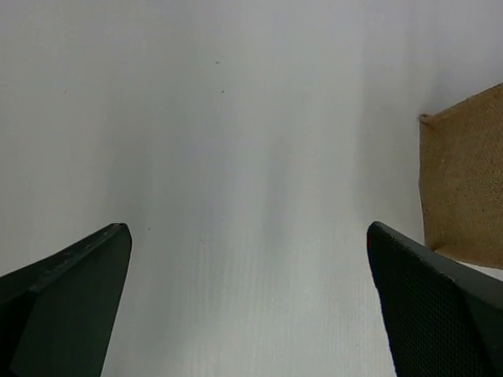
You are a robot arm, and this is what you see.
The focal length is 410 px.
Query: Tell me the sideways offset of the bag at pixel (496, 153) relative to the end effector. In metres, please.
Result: Estimate: 0.18 metres right.
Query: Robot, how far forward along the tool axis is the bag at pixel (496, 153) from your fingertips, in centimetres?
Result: Close to 12 centimetres.
